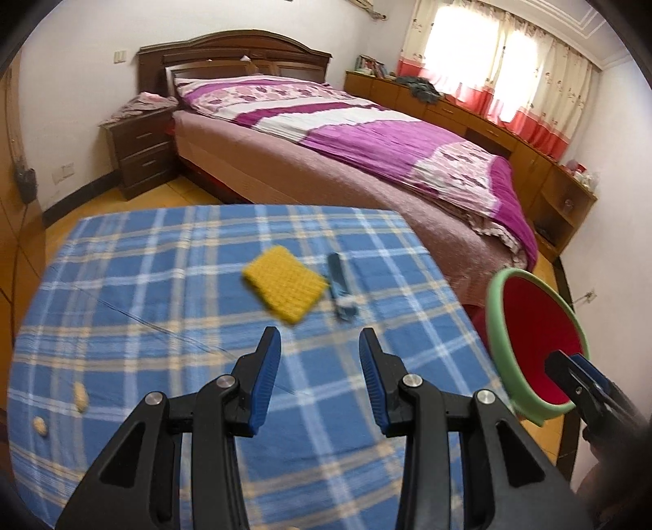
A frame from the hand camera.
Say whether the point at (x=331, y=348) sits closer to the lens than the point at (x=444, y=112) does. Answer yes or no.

Yes

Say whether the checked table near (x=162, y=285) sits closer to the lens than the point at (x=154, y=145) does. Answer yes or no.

Yes

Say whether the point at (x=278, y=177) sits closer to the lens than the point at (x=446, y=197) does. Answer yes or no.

No

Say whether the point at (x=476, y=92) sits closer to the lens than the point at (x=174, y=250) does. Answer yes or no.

No

